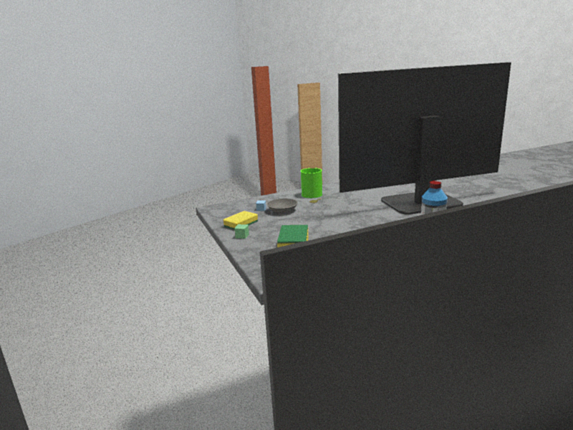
From the camera, how far is the bowl at column 282, row 204 (meters)? No need to be exact. ~1.4m
What distance separates the spot at pixel column 362, row 99 from the camera (meters)? No need to be exact. ~1.2m
What's the depth to the sponge at column 240, row 219 (meters)? No need to be exact. ~1.3m
Give me the depth of the mug at column 311, row 183. Measure in meters. No need to be exact. ~1.5m
Measured from the camera, is the spot at pixel column 534, row 385 farther than the spot at pixel column 473, row 233? Answer yes or no. Yes
